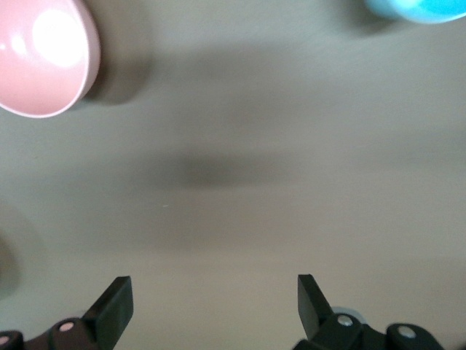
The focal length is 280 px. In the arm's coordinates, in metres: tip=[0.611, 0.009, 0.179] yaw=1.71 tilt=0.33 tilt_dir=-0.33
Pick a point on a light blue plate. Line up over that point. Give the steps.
Light blue plate: pixel (421, 11)
Going straight down, the gripper lands at: (248, 162)
Gap right in the picture ≈ 0.141 m
Gap up in the picture ≈ 0.149 m
Picture right, in the arm's axes = (cos(yaw), sin(yaw)) = (cos(1.71), sin(1.71)) = (-0.139, 0.990)
Picture up, in the arm's axes = (-sin(yaw), cos(yaw)) = (-0.990, -0.139)
Move = gap right * picture right + gap up * picture up = 0.141 * (-0.139, 0.990) + 0.149 * (-0.990, -0.139) = (-0.167, 0.119) m
New position = tip + move = (0.611, 0.009) + (-0.167, 0.119) = (0.444, 0.128) m
Length of the move = sqrt((-0.167)^2 + 0.119^2) = 0.205 m
Lined up before moving (within 0.02 m)? 0.205 >= 0.02, so no
